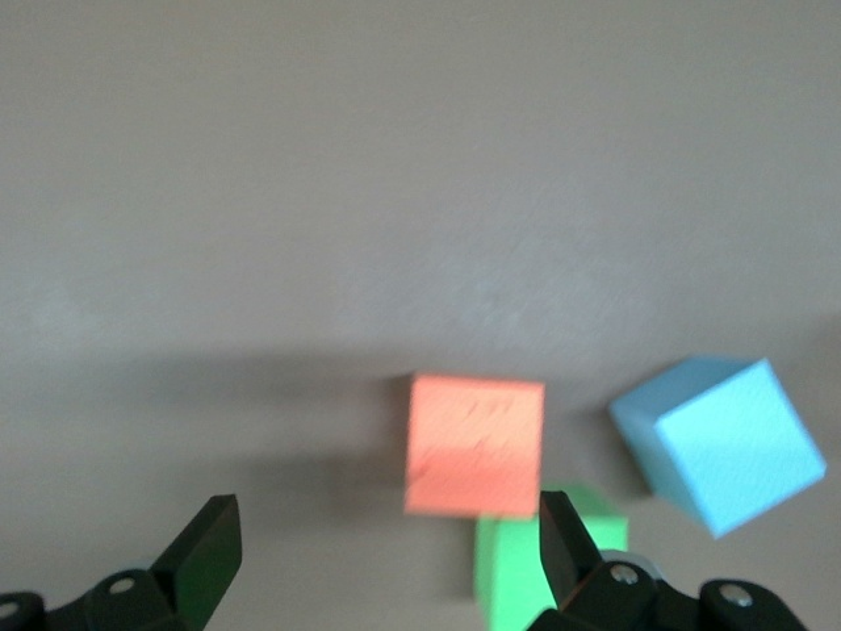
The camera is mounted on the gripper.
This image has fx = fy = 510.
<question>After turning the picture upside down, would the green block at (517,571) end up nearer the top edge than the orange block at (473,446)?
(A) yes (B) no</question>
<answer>A</answer>
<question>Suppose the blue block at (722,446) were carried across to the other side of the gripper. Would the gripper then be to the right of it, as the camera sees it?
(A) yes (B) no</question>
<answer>A</answer>
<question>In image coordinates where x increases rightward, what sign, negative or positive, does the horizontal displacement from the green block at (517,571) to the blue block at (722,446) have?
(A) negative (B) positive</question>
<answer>B</answer>
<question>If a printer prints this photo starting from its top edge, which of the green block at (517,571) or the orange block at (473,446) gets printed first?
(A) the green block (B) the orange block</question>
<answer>B</answer>
